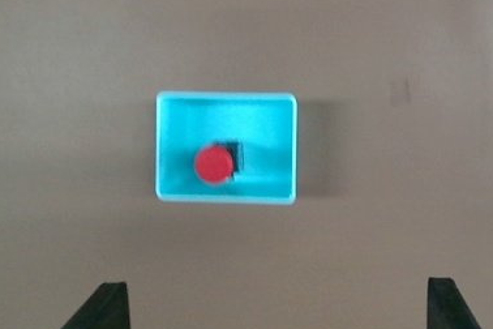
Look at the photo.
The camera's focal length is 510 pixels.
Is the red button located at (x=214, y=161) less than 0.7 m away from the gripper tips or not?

Yes

